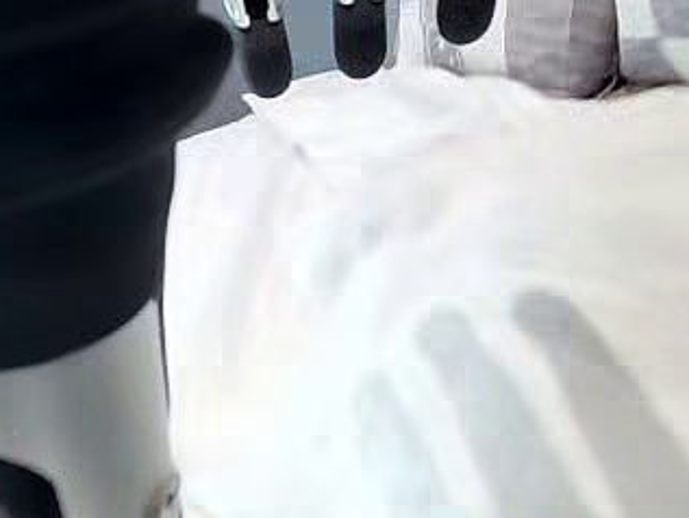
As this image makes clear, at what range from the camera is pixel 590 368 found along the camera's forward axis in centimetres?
19.2

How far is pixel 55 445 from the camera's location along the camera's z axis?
6.9cm

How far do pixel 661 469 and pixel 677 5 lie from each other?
0.407m

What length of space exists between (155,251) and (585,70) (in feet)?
1.918

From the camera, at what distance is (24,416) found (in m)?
0.066

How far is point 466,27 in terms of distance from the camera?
179 millimetres

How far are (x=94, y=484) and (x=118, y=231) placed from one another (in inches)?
1.15

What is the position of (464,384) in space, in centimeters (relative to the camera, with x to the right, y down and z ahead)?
(3.3, 3.5, 20.3)

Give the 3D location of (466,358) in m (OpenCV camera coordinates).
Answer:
(0.035, 0.029, 0.210)

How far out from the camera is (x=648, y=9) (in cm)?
49.6

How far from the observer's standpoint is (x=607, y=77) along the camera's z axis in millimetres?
594

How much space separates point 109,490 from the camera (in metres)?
0.074

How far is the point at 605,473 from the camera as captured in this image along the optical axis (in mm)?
167

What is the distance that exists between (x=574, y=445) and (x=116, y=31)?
15.5 cm

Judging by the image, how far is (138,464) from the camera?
7.6 centimetres

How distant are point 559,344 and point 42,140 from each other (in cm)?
17.3

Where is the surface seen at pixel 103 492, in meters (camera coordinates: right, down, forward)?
(-0.026, 0.025, 0.073)
